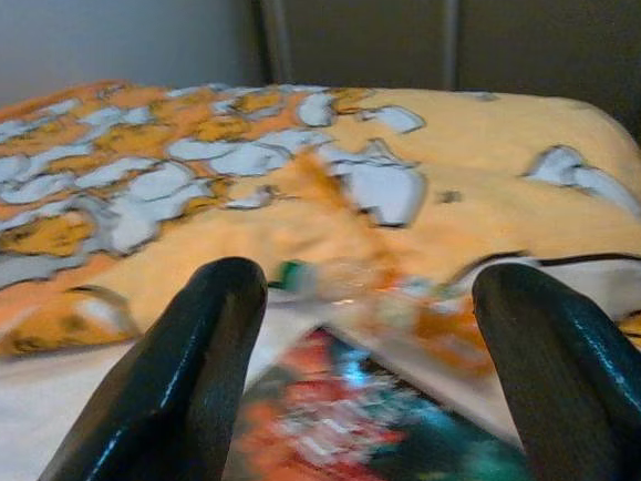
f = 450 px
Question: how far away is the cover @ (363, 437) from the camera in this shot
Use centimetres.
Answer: 28.3 centimetres

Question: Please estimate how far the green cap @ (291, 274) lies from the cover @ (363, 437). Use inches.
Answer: 5.5 inches

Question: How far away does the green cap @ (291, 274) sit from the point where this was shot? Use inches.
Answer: 14.7 inches

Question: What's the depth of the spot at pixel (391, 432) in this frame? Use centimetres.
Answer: 28.3 centimetres

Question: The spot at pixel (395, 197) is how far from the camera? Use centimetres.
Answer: 42.6 centimetres

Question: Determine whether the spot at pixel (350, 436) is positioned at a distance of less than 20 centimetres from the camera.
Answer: no

